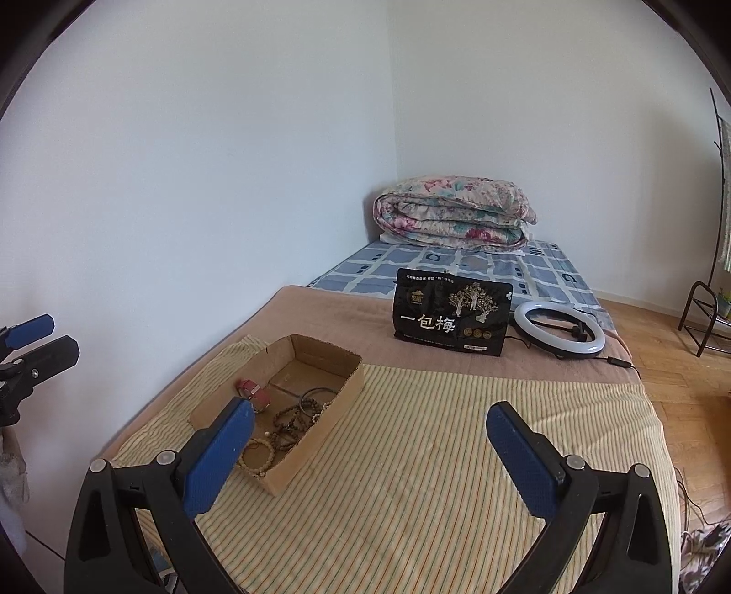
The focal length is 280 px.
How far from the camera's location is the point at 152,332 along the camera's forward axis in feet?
1.489

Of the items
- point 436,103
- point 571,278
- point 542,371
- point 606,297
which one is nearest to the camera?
point 542,371

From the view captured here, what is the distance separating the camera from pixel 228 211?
0.590 m

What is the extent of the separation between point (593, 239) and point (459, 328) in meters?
1.510

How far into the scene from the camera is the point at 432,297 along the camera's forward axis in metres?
0.551

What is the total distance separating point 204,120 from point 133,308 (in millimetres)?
434

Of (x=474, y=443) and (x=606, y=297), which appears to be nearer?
(x=474, y=443)

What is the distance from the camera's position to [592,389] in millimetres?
396

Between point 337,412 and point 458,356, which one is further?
point 458,356

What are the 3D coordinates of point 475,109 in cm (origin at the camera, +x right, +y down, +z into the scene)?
(63.1, -120.7, 121.6)

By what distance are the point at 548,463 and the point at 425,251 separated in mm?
1190

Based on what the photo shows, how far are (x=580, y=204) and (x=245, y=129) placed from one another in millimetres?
1735

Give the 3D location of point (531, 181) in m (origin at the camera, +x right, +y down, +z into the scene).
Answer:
(0.959, -0.797, 1.299)

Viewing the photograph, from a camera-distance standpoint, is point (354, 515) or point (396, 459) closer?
point (354, 515)

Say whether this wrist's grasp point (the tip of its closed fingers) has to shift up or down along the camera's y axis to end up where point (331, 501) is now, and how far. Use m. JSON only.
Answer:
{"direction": "down", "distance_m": 0.195}

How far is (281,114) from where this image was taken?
0.648 meters

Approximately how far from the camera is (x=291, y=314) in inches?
28.30

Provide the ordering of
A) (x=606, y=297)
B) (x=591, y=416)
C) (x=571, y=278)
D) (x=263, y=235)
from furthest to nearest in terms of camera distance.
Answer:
1. (x=606, y=297)
2. (x=571, y=278)
3. (x=263, y=235)
4. (x=591, y=416)

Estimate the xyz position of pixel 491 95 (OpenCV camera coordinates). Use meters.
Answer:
(0.720, -1.286, 1.127)

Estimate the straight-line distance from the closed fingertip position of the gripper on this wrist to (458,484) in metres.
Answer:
0.278

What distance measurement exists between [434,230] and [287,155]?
0.737 meters

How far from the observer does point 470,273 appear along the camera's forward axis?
37.78 inches

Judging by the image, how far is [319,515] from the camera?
280 mm

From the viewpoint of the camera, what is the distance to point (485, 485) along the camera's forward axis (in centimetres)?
29.5

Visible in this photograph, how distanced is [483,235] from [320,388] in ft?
3.380

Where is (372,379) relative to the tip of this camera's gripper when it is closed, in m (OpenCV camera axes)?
(0.009, 0.074, 0.369)

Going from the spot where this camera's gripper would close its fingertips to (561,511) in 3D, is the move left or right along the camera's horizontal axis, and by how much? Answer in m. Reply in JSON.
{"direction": "right", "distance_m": 0.048}
